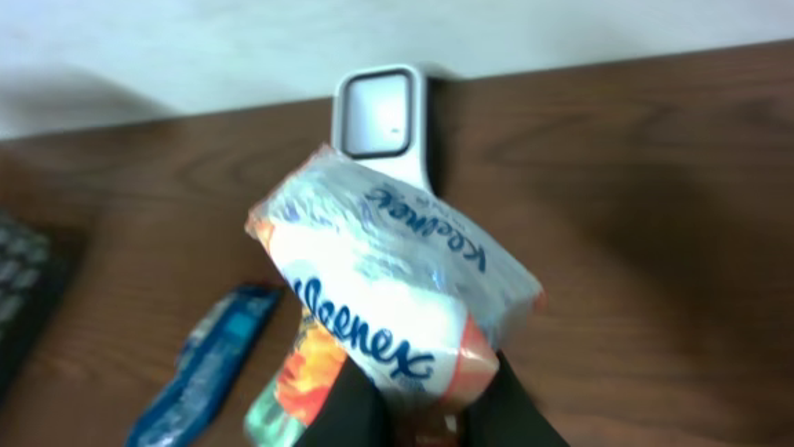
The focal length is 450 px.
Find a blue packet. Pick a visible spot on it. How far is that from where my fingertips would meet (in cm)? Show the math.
Where the fingertips would meet: pixel (411, 361), depth ≈ 9.5 cm
Blue packet: pixel (175, 418), depth ≈ 36.4 cm
Ahead = object depth − fingertip depth = 36.4 − 9.5 = 26.9 cm
Right of the fingertips ≈ -19.4 cm
Down from the fingertips ≈ 14.7 cm
Distance = √(ahead² + right² + down²) = √(26.9² + (-19.4)² + 14.7²) = 36.3 cm
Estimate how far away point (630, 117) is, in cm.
40.8
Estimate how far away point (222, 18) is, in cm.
45.8
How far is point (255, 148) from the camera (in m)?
0.54
